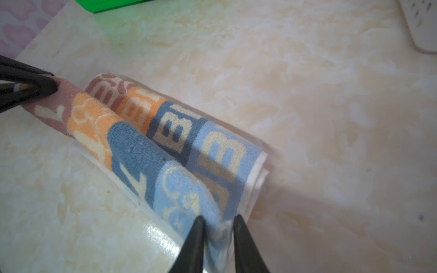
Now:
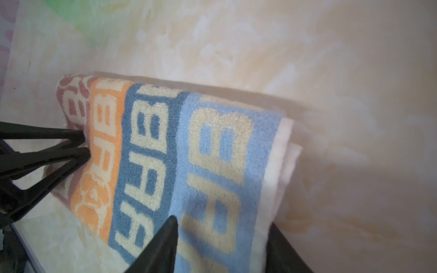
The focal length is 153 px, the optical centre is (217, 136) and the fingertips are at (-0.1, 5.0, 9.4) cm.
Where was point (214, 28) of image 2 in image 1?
[228, 83]
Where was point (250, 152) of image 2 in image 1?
[241, 165]
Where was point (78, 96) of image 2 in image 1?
[112, 88]
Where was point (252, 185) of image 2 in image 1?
[239, 184]
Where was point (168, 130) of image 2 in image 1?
[188, 138]
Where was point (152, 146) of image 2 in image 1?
[171, 145]
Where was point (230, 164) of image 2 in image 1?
[227, 169]
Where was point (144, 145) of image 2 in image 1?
[164, 143]
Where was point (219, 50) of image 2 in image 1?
[228, 96]
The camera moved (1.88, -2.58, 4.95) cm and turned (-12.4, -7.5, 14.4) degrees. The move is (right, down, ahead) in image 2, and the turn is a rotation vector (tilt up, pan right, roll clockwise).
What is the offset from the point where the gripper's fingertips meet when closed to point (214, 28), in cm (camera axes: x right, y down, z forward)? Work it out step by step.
Same point in image 1: (228, 83)
Lens distortion: small
With the camera's turn undone = (228, 83) rotated by (12.4, 7.5, -14.4) degrees = (231, 38)
Disparity in x = 231 - 214 = 17 px
Pixels from centre = 231 - 217 = 14 px
Depth = (focal length * move right - pixels from centre * move ahead) / disparity = (153 * 1.88 - 14 * 4.95) / 17 = (287.64 - 69.3) / 17 = 218.34 / 17 = 12.8 cm
Right of the camera: about -0.2 cm
Down from the camera: about -8.4 cm
Offset = (right, down, depth) - fingertips = (-0.2, -8.4, 12.8) - (-0.1, 5.0, 9.4) = (-0.1, -13.4, 3.4) cm
Is that point where the fingertips would close? no
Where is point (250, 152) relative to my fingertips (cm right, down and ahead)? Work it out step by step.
Same point in image 1: (241, 165)
Lens distortion: small, but non-square pixels can throw off triangulation
Estimated depth: about 8.0 cm
Right of the camera = (x - centre x) * depth / focal length = (250 - 217) * 8.0 / 153 = 1.7 cm
Down from the camera = (y - centre y) * depth / focal length = (152 - 136) * 8.0 / 153 = 0.8 cm
Offset = (right, down, depth) - fingertips = (1.7, 0.8, 8.0) - (-0.1, 5.0, 9.4) = (1.8, -4.2, -1.4) cm
Is that point where the fingertips would close? no
